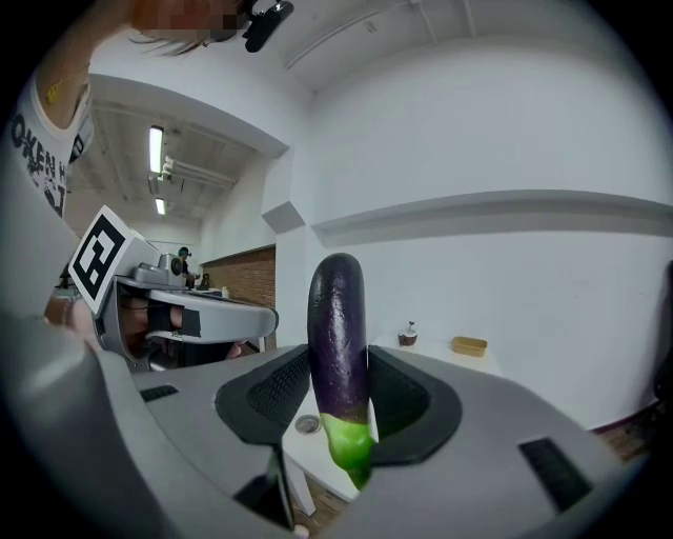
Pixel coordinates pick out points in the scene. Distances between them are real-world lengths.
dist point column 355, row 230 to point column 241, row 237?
193.9 centimetres
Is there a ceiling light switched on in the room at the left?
Yes, a ceiling light is switched on there.
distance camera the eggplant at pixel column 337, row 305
10.6 centimetres
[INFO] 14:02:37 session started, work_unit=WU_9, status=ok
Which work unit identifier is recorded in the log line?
WU_9
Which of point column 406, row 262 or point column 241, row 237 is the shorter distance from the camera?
point column 406, row 262
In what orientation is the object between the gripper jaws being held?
Upright, with the green end down
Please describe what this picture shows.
A wide-angle view shows a gripper holding a dark purple eggplant with a green end in a white-walled room, with a person and a second device bearing a black-and-white marker at the left.
